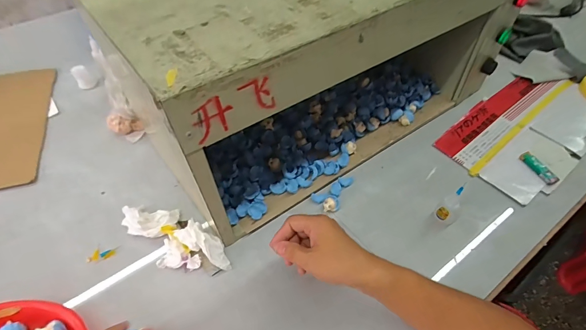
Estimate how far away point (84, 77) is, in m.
0.70
